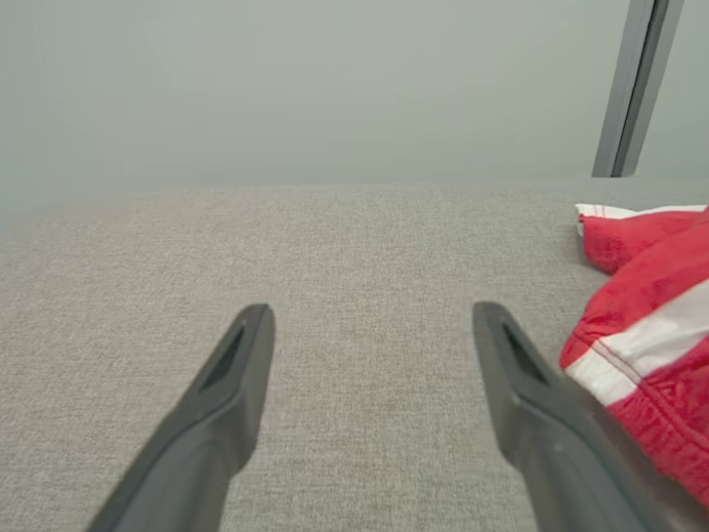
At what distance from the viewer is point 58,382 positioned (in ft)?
0.802

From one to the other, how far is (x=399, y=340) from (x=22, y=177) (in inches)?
26.15

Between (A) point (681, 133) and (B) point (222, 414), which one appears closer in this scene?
(B) point (222, 414)

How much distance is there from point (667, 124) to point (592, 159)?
0.327ft

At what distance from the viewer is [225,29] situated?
571mm

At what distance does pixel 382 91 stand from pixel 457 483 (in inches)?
20.08

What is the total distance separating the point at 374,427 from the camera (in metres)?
0.206

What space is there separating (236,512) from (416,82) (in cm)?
52.6

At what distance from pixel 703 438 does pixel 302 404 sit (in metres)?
0.147

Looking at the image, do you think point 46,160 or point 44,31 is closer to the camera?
point 44,31

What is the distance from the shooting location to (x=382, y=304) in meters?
0.268

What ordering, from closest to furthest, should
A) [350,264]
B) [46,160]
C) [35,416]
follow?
[35,416], [350,264], [46,160]

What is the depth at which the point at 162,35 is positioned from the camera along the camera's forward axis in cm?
57.8

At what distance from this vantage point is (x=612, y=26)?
54.7 centimetres

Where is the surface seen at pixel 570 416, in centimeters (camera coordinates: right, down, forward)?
(3.2, 2.2, 7.3)

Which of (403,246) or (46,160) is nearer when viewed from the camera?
(403,246)

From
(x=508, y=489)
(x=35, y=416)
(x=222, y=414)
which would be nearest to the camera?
(x=222, y=414)

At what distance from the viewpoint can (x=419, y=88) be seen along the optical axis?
599mm

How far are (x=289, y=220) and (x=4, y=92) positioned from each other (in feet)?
1.626

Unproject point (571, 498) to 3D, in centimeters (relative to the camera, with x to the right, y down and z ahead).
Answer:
(2.8, 3.0, 6.5)

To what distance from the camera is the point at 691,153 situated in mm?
629

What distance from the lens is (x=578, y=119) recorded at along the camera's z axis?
610mm

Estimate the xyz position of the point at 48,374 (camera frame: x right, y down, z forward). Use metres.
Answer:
(-0.146, 0.052, 0.250)
